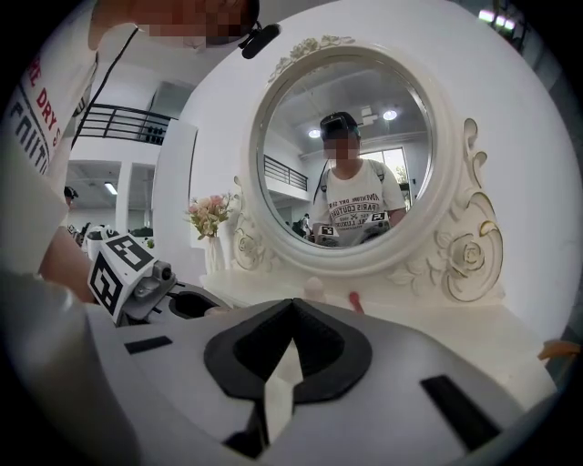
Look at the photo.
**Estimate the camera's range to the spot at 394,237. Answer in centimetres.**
About 19.4 centimetres.

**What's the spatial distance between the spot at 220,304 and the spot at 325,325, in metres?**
About 0.183 metres.

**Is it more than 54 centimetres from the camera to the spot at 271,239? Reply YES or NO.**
NO.

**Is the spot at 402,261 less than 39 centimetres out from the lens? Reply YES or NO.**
YES.

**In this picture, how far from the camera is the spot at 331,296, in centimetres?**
About 26.7 centimetres.

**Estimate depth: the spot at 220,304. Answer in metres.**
About 0.179 metres.

